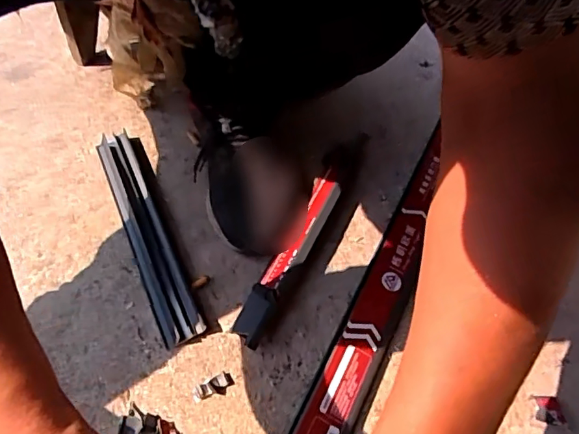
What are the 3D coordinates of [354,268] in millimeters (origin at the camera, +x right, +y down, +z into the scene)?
(75, 59, 581)

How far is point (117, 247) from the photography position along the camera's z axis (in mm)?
608

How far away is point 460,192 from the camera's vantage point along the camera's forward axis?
0.969 ft

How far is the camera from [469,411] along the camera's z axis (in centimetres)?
27.7

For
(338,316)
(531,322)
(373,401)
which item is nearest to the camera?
(531,322)

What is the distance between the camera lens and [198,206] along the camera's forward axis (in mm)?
636

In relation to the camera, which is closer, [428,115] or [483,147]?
[483,147]

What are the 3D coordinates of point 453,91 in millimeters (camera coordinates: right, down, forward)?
(99, -76, 308)

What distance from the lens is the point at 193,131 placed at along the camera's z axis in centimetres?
71.0

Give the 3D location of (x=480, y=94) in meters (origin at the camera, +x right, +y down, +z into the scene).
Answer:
(0.111, -0.071, 0.295)

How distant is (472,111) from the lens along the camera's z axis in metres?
0.30

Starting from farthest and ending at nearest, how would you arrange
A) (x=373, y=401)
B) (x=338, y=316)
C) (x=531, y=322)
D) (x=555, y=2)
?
(x=338, y=316), (x=373, y=401), (x=531, y=322), (x=555, y=2)

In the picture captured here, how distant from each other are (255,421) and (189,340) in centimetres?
10.9

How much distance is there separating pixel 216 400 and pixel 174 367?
2.25 inches

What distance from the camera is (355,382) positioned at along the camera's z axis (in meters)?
0.49

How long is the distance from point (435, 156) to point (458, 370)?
419 mm

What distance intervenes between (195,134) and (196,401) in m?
0.36

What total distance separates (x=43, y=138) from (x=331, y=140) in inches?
16.12

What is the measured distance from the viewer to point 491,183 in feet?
0.94

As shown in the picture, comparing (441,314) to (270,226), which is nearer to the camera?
(441,314)

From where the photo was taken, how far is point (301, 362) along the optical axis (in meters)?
0.52

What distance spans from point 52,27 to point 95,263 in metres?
0.48

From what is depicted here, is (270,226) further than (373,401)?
Yes
